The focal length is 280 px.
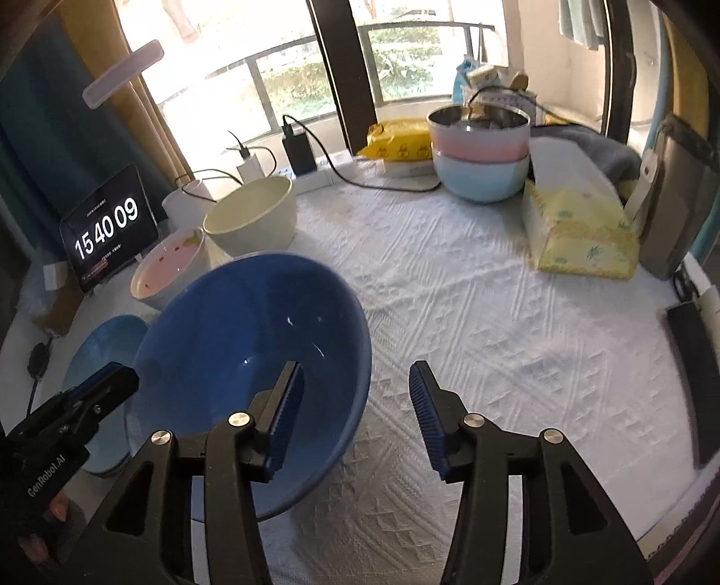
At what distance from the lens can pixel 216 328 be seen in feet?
0.62

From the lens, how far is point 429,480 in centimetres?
13.9

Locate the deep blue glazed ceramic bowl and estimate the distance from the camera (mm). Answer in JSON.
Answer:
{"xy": [252, 360], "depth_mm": 201}

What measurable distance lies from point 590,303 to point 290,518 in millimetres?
289

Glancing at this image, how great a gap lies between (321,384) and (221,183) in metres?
0.46

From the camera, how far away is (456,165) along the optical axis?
0.25 metres

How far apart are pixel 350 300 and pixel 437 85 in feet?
7.13

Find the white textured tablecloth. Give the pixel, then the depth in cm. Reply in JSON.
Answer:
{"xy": [495, 315], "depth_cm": 20.2}

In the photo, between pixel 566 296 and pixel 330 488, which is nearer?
pixel 330 488

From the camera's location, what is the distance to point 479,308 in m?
0.21

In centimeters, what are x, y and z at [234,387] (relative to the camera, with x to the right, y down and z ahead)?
(-9.3, 7.2, 19.0)

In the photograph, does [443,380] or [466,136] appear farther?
[466,136]

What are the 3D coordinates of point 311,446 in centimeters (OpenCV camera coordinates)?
(-2.9, 9.9, 15.9)

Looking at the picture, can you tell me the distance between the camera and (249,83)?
134.5 cm

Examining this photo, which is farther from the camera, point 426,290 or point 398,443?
point 426,290

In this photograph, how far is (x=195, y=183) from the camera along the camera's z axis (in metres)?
0.41

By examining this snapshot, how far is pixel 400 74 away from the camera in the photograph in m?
1.47

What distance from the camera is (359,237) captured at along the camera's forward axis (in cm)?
30.3

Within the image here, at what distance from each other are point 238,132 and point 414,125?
5.935 feet
